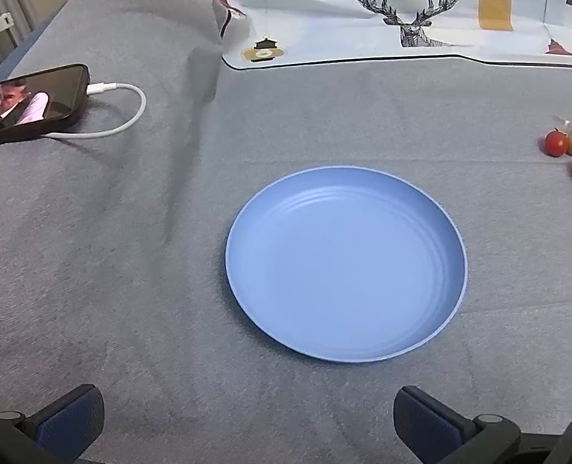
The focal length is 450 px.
1. Depth estimate for the surface at (x=283, y=408), please.
[1] 141 mm
[2] 301 mm
2
2. does the camera sit more than 300 mm from the surface at (x=487, y=237)
[1] No
[2] Yes
2
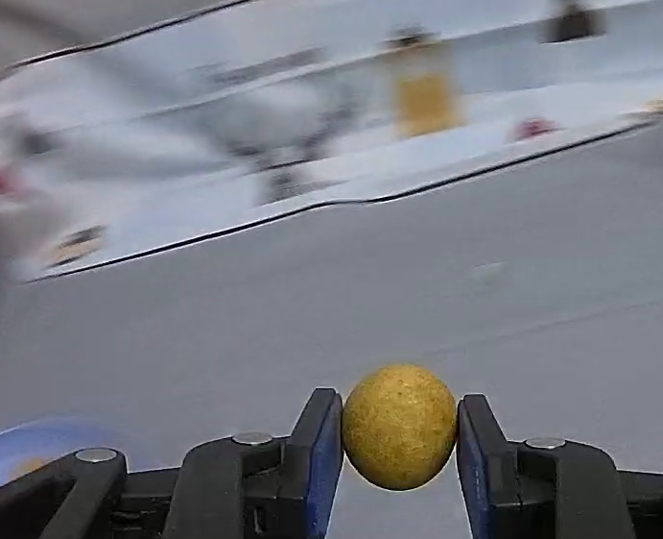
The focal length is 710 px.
3. Depth estimate for the surface at (x=229, y=470), please.
[1] 146 mm
[2] 92 mm
2
4. does the camera sit more than 380 mm from the surface at (x=256, y=24)
[1] Yes
[2] No
1
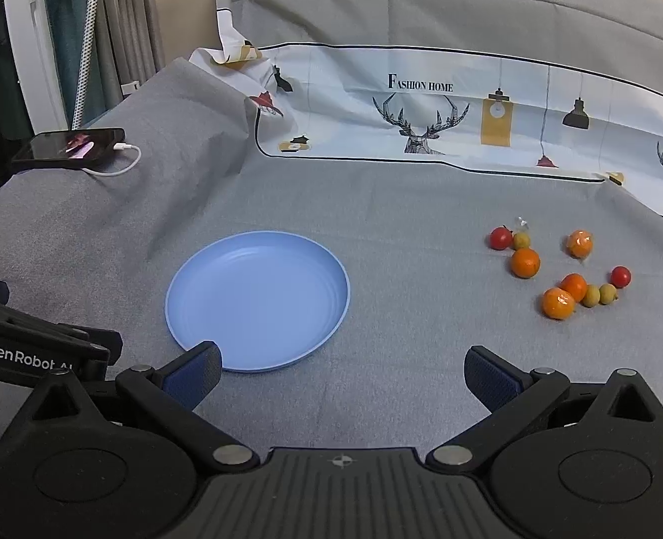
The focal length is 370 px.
5. Depth estimate for the surface at (x=220, y=400), please.
[1] 322 mm
[2] 98 mm
[3] 178 mm
1
6. does the camera sit more than 210 mm from the surface at (x=40, y=193)
[1] Yes
[2] No
1
